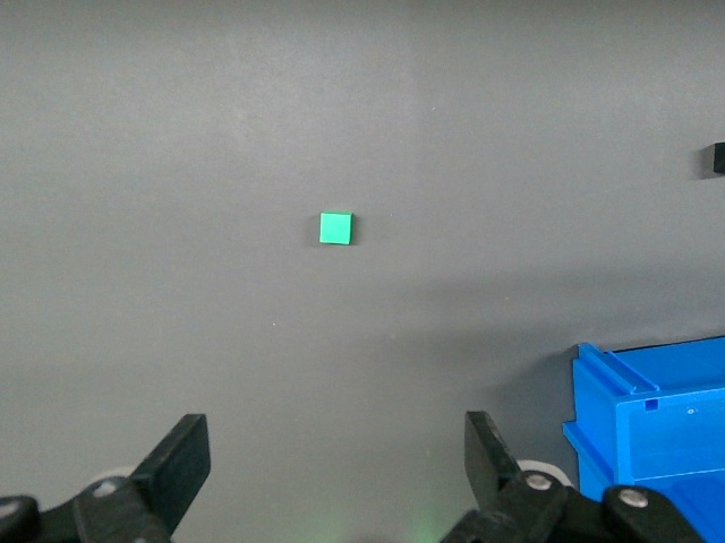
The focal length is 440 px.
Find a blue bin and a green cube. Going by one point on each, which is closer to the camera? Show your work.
Blue bin: at (648, 429), depth ≈ 60.9 cm
Green cube: at (335, 223), depth ≈ 52.7 cm
Depths: 52.7 < 60.9
Closer: green cube
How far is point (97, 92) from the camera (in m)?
0.524
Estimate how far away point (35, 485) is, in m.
0.655
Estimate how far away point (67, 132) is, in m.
0.535
